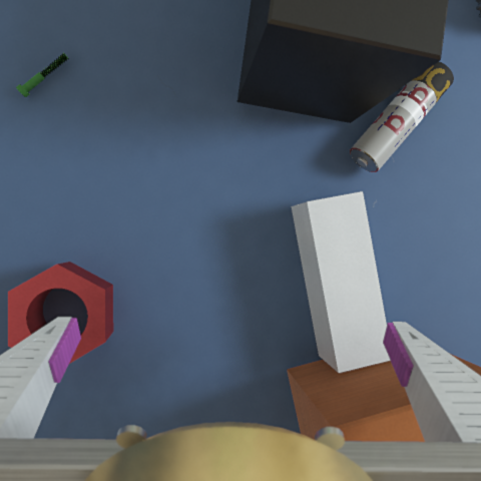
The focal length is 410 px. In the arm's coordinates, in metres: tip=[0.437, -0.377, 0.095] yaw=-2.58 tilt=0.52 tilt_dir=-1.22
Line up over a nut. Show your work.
Nut: pixel (71, 279)
Going straight down, the gripper lands at: (220, 305)
Error right in the picture ≈ -0.054 m
Error up in the picture ≈ 0.012 m
Picture right, in the arm's axes = (cos(yaw), sin(yaw)) = (cos(-2.58), sin(-2.58)) = (-0.846, -0.533)
Picture up, in the arm's axes = (-sin(yaw), cos(yaw)) = (0.533, -0.846)
Move = error right × picture right + error up × picture up = -0.054 × (-0.846, -0.533) + 0.012 × (0.533, -0.846) = (0.052, 0.019) m
Goal = tip + move = (0.437, -0.377) + (0.052, 0.019) = (0.489, -0.358) m
Length of the move = √(0.052² + 0.019²) = 0.055 m
Lined up before the move (within 0.02 m)? 0.055 ≥ 0.02, so no
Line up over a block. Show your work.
Block: pixel (342, 281)
Going straight down, the gripper lands at: (220, 305)
Error right in the picture ≈ 0.043 m
Error up in the picture ≈ 0.013 m
Picture right, in the arm's axes = (cos(yaw), sin(yaw)) = (cos(-2.58), sin(-2.58)) = (-0.846, -0.533)
Picture up, in the arm's axes = (-sin(yaw), cos(yaw)) = (0.533, -0.846)
Move = error right × picture right + error up × picture up = 0.043 × (-0.846, -0.533) + 0.013 × (0.533, -0.846) = (-0.029, -0.034) m
Goal = tip + move = (0.437, -0.377) + (-0.029, -0.034) = (0.408, -0.411) m
Length of the move = √((-0.029)² + (-0.034)²) = 0.045 m
Lined up before the move (within 0.02 m)? 0.045 ≥ 0.02, so no
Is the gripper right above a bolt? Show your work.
Bolt: pixel (41, 75)
Going straight down, the gripper lands at: (220, 305)
Error right in the picture ≈ -0.068 m
Error up in the picture ≈ 0.088 m
Picture right, in the arm's axes = (cos(yaw), sin(yaw)) = (cos(-2.58), sin(-2.58)) = (-0.846, -0.533)
Picture up, in the arm's axes = (-sin(yaw), cos(yaw)) = (0.533, -0.846)
Move = error right × picture right + error up × picture up = -0.068 × (-0.846, -0.533) + 0.088 × (0.533, -0.846) = (0.104, -0.038) m
Goal = tip + move = (0.437, -0.377) + (0.104, -0.038) = (0.541, -0.415) m
Length of the move = √(0.104² + (-0.038)²) = 0.111 m
Lined up (within 0.02 m)? 0.111 ≥ 0.02, so no
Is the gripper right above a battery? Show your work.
Battery: pixel (401, 117)
Going straight down, the gripper lands at: (220, 305)
Error right in the picture ≈ 0.070 m
Error up in the picture ≈ 0.076 m
Picture right, in the arm's axes = (cos(yaw), sin(yaw)) = (cos(-2.58), sin(-2.58)) = (-0.846, -0.533)
Picture up, in the arm's axes = (-sin(yaw), cos(yaw)) = (0.533, -0.846)
Move = error right × picture right + error up × picture up = 0.070 × (-0.846, -0.533) + 0.076 × (0.533, -0.846) = (-0.019, -0.102) m
Goal = tip + move = (0.437, -0.377) + (-0.019, -0.102) = (0.418, -0.479) m
Length of the move = √((-0.019)² + (-0.102)²) = 0.104 m
Lined up (within 0.02 m)? 0.104 ≥ 0.02, so no
